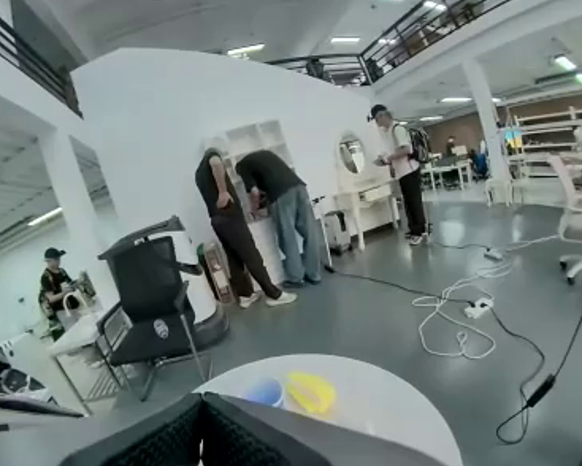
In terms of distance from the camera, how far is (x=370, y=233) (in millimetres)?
3839

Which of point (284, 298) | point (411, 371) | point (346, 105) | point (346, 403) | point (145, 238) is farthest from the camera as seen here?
point (346, 105)

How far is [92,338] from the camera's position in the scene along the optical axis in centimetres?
116.8

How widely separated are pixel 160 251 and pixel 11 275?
16.718 feet

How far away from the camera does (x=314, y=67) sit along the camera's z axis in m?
5.075

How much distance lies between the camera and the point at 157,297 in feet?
4.356

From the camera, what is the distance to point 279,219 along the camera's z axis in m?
2.318

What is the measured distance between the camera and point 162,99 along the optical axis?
2.583 m

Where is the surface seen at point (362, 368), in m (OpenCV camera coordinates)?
(0.153, 0.253, 0.440)

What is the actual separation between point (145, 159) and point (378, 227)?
11.436ft

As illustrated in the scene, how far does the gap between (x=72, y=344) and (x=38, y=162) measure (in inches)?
90.26

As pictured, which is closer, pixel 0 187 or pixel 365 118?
pixel 0 187

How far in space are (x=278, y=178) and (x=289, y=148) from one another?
1150 mm

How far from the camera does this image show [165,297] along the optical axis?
1.339 meters

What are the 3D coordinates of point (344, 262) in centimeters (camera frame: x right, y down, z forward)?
(64.5, 33.5, 295.6)

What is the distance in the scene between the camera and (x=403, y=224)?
12.972 ft

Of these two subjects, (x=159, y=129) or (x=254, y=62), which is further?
(x=254, y=62)

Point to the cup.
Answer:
[264, 400]
